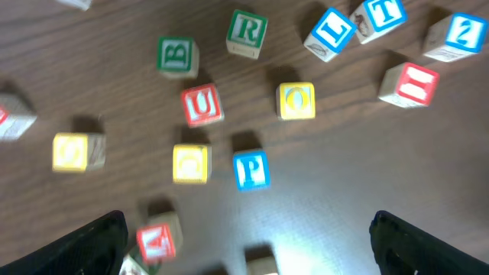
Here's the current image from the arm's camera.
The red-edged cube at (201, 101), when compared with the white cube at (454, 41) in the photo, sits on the left.
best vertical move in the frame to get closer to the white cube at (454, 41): up
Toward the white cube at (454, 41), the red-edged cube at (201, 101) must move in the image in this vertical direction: up.
